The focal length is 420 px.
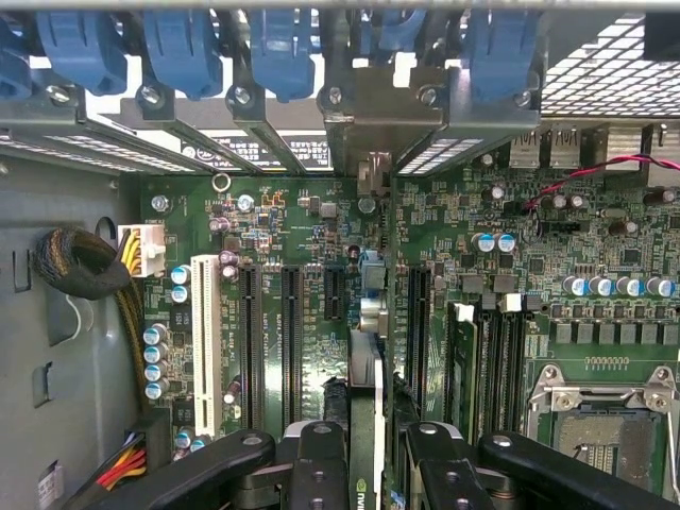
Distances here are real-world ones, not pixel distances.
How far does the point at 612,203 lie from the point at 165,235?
21.6 centimetres

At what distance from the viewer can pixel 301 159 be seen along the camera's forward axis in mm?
163

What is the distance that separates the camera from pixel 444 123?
0.094m

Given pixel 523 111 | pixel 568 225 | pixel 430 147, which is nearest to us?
pixel 523 111

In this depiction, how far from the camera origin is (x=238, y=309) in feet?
0.674

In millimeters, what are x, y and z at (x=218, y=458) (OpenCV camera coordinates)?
(-26, 43, 91)

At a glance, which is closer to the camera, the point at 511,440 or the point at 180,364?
the point at 511,440

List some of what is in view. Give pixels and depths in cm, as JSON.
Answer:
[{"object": "gpu", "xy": [363, 415], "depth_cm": 13.3}, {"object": "motherboard", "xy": [320, 243], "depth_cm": 20.3}]

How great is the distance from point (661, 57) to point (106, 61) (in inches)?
4.07

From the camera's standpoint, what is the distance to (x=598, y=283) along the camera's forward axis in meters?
0.195

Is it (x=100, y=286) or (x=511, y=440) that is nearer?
(x=511, y=440)

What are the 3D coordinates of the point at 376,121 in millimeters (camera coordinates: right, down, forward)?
(8, -31, 93)

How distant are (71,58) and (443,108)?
76 millimetres

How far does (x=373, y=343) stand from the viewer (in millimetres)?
144

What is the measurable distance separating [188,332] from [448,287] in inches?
5.11

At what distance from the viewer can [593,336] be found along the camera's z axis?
0.664 ft

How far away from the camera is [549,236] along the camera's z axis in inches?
7.89

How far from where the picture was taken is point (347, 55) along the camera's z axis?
0.089 metres
